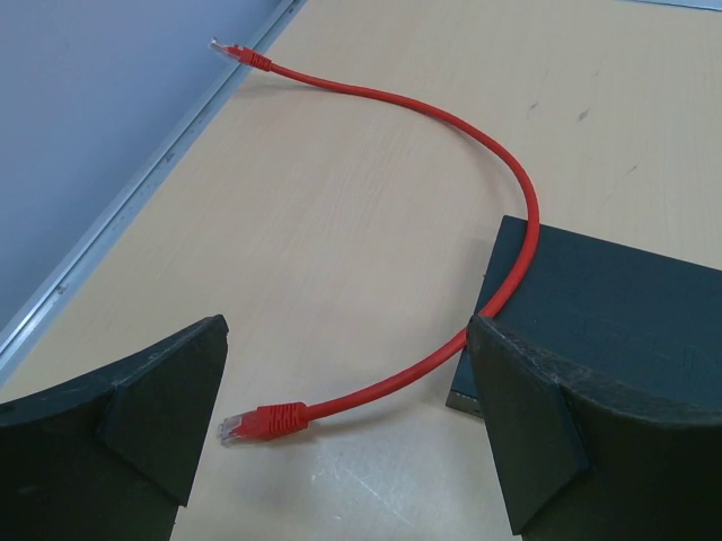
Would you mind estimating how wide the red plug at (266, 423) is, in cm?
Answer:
About 1.4 cm.
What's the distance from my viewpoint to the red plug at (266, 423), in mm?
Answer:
About 194 mm.
